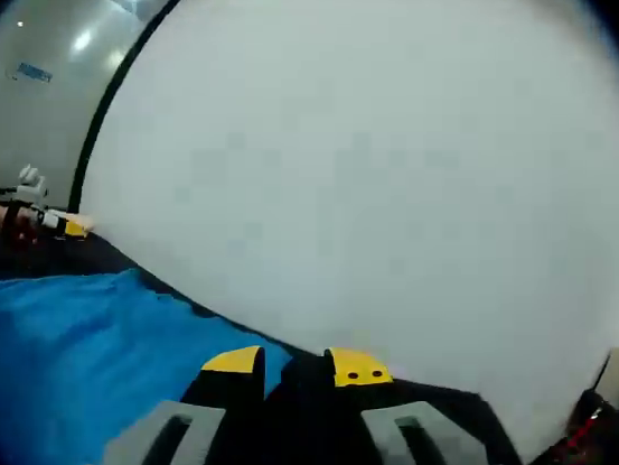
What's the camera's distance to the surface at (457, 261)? 308mm.
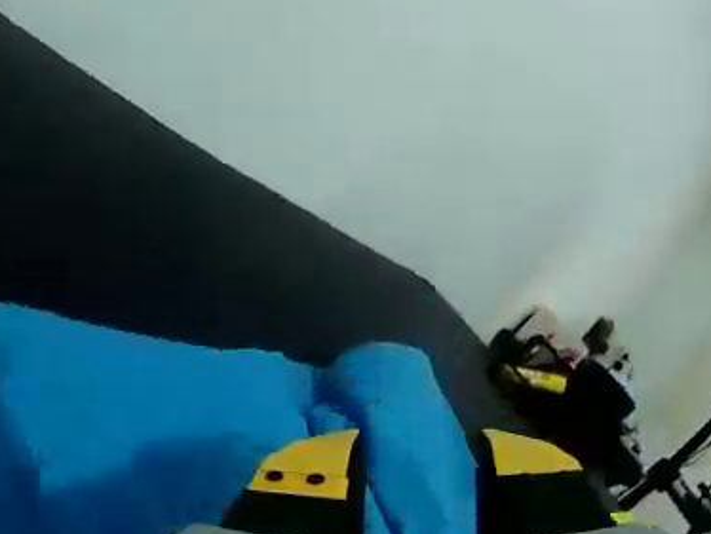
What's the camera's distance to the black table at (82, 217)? 195mm.
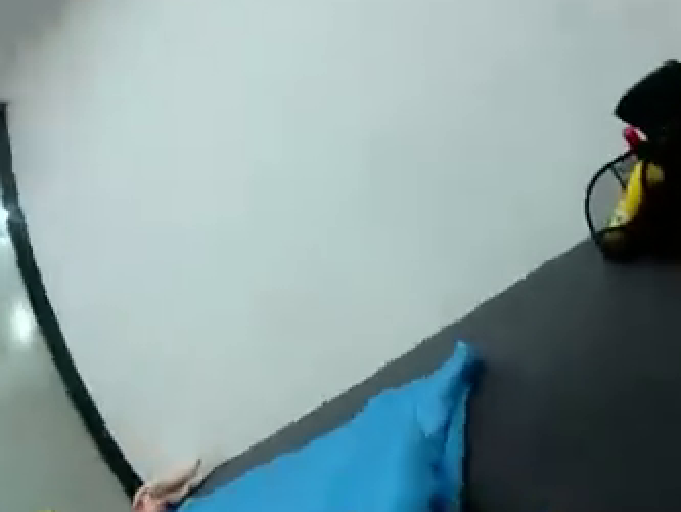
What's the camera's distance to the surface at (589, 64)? 638mm.
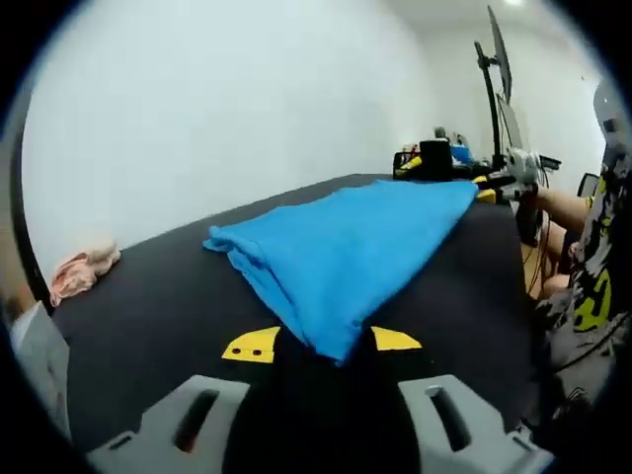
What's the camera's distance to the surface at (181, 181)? 489mm.
